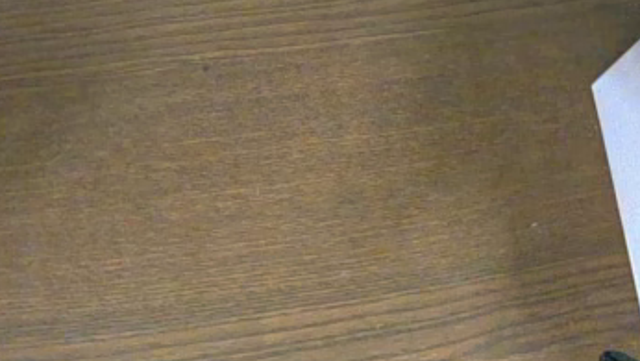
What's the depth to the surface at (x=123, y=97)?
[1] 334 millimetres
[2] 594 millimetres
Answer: [1]
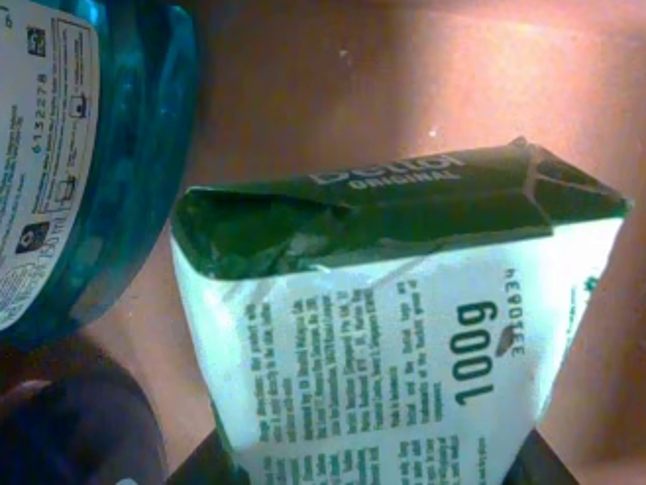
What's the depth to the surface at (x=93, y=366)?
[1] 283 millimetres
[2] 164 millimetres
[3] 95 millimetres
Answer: [2]
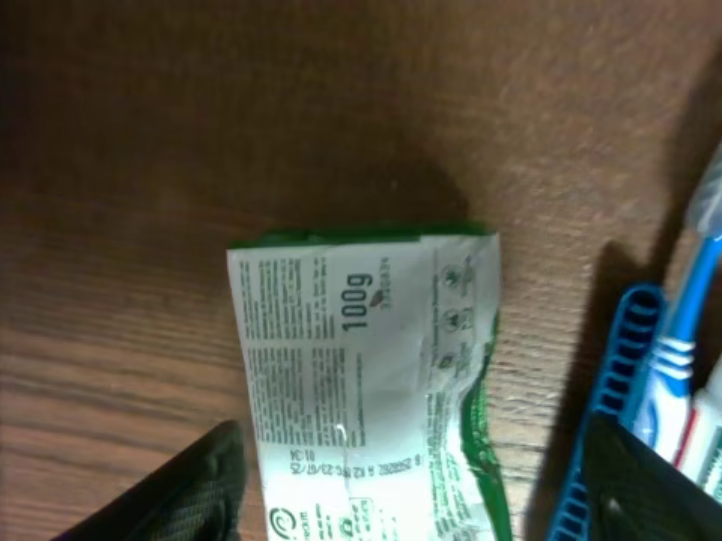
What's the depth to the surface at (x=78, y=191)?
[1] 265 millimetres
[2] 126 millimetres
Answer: [2]
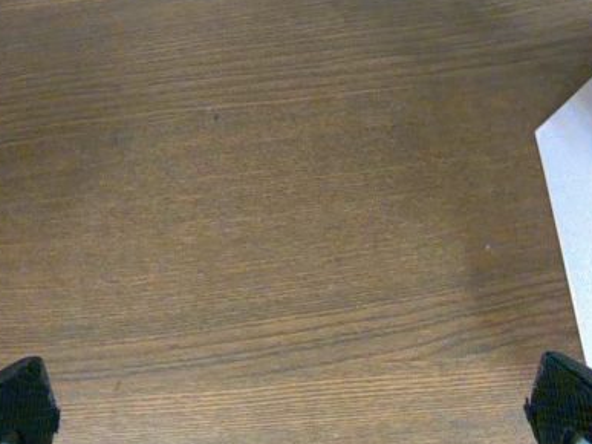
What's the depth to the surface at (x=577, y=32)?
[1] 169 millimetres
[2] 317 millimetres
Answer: [2]
